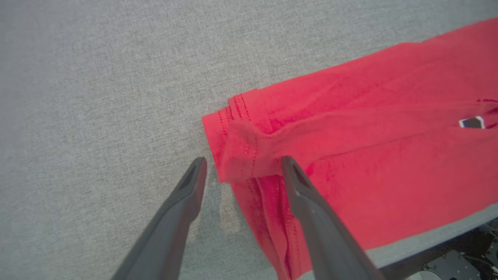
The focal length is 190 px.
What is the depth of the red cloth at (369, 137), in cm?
13.4
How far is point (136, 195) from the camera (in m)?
0.135
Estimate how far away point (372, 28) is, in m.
0.151
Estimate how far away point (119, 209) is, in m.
0.134
